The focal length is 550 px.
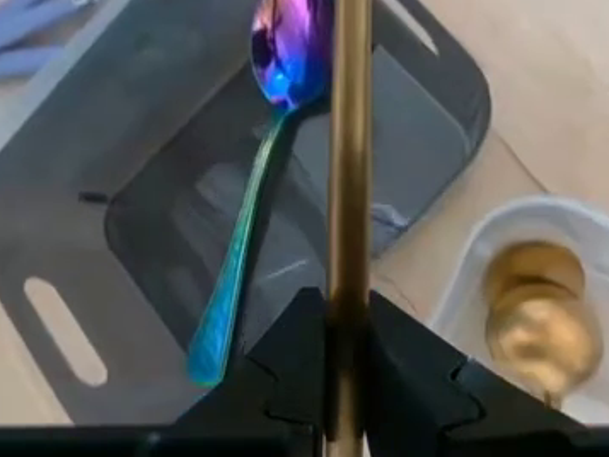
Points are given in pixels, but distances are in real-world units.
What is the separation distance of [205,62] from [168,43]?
0.103ft

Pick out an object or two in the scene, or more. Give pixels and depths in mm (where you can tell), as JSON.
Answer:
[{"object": "gold bowl", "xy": [536, 329], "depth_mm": 216}, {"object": "gold handle", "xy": [348, 127]}]

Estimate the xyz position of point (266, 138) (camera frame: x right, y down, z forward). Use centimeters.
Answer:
(-1.8, -4.3, 26.4)

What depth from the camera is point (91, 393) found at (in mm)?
226

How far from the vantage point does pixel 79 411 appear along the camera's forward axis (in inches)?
8.47

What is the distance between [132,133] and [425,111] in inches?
5.73

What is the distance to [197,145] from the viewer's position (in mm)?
290

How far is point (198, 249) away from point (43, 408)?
5.28 inches

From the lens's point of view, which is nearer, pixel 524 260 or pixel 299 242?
pixel 524 260

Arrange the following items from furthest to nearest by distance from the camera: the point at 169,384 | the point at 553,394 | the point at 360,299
the point at 169,384 → the point at 553,394 → the point at 360,299

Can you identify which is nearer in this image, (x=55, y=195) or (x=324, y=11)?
(x=324, y=11)

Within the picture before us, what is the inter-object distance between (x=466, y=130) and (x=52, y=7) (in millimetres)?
237

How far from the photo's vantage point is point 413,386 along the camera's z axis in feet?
0.236

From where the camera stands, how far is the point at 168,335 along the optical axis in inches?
11.35

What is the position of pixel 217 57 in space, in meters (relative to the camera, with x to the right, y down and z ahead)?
(-0.044, -0.086, 0.275)

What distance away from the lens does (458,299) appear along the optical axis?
0.248 meters

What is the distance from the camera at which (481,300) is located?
0.801ft

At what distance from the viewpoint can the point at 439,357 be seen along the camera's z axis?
7.6 centimetres
